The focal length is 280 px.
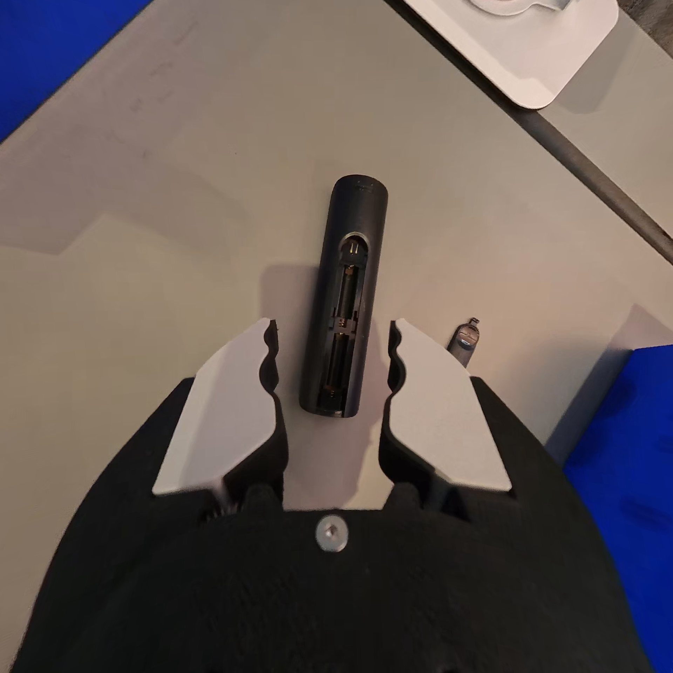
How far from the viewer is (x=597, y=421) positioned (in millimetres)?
231

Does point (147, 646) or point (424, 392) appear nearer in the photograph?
point (147, 646)

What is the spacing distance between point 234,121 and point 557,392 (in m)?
0.342

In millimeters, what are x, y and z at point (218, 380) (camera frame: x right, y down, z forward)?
(-38, 14, 91)

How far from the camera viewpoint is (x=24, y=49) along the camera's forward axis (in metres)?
0.181

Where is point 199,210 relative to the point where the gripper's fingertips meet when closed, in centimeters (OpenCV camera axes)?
(-10.2, -8.9, 6.8)

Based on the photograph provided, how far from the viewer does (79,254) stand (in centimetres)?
20.1

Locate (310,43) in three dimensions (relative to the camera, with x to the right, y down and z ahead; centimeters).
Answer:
(-2.1, -24.4, 23.5)

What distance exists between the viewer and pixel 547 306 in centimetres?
24.2

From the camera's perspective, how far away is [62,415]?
0.191 metres

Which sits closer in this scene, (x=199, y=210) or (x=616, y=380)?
(x=199, y=210)

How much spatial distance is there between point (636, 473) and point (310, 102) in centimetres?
35.7

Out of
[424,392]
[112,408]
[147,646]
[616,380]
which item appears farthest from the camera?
[616,380]

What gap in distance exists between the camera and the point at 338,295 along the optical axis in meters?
0.200

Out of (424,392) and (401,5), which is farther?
(401,5)

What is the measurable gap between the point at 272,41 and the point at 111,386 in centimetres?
29.8

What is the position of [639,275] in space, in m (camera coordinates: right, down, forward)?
(0.274, -0.055, 0.255)

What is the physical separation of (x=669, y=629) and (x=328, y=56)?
1.360ft

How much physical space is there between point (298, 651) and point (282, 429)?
4.4cm

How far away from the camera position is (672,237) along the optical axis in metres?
0.263

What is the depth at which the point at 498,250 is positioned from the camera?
24.1 cm

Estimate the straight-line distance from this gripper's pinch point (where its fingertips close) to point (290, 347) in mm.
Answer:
78

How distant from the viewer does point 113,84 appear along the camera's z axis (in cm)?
21.3

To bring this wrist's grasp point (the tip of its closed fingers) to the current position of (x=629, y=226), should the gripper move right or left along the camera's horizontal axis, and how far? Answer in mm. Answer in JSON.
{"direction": "right", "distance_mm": 269}

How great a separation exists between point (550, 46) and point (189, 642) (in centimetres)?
43.7

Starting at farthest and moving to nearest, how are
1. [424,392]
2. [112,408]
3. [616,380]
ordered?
1. [616,380]
2. [112,408]
3. [424,392]

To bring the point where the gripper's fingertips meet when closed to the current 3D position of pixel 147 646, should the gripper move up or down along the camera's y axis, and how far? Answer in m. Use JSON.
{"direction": "down", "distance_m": 0.049}
